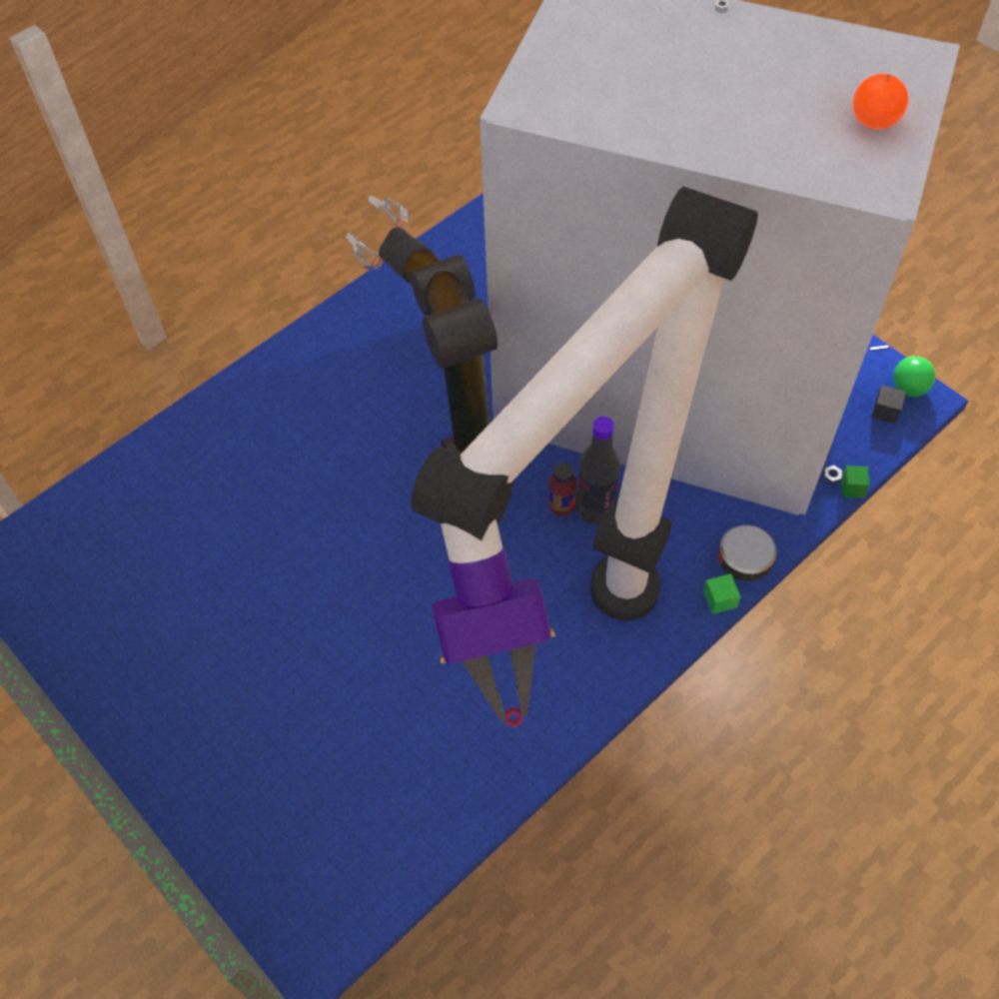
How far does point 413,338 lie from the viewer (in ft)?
6.92

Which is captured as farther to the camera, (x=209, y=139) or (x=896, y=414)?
(x=209, y=139)

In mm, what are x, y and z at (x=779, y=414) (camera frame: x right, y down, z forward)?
(398, -121, 1716)

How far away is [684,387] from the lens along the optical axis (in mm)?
1460

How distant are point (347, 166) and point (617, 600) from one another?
2.29 m

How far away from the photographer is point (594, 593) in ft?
5.92

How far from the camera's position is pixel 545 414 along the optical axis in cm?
130.6

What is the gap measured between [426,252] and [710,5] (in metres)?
0.57

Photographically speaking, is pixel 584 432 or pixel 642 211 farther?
pixel 584 432

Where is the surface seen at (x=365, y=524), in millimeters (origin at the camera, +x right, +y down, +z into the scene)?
(-212, 40, 1912)

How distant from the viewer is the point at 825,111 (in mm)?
1456

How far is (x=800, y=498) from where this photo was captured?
186.5 cm

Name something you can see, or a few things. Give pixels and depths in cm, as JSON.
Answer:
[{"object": "can", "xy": [746, 552], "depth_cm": 183.1}, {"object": "cube", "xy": [888, 404], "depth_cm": 196.4}]

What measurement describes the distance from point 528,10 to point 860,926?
301.6cm

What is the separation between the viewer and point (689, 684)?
275.0 centimetres

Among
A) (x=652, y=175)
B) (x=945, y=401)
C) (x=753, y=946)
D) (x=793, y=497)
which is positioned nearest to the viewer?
(x=652, y=175)

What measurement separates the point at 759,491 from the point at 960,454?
140.5cm

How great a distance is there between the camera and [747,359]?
1644mm
